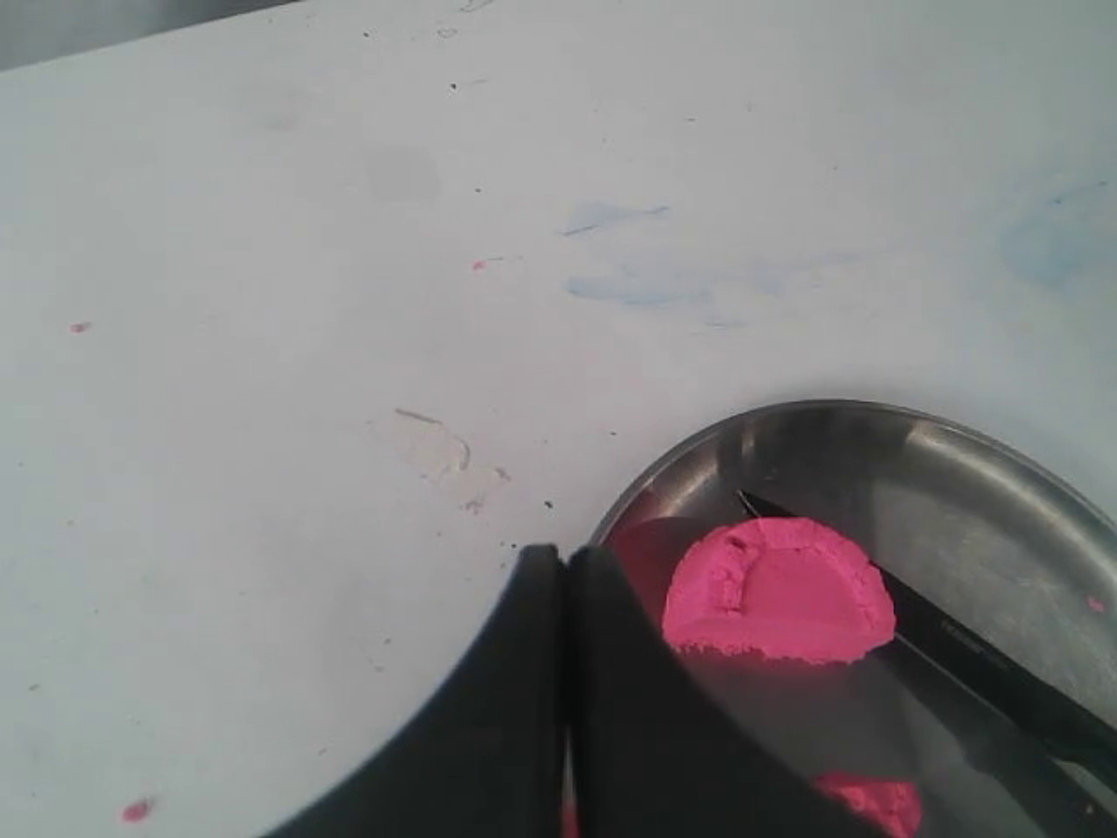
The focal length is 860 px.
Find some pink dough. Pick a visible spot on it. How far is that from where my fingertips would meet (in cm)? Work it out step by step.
Where the fingertips would meet: at (568, 609), depth ≈ 12.0 cm
Pink dough: at (774, 589), depth ≈ 27.5 cm
Forward = object depth − fingertip depth = 27.5 − 12.0 = 15.5 cm
Right of the fingertips ≈ 6.8 cm
Down from the fingertips ≈ 3.5 cm
Distance = √(forward² + right² + down²) = √(15.5² + 6.8² + 3.5²) = 17.3 cm
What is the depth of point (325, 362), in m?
0.316
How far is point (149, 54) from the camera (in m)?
0.376
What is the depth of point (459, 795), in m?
0.064
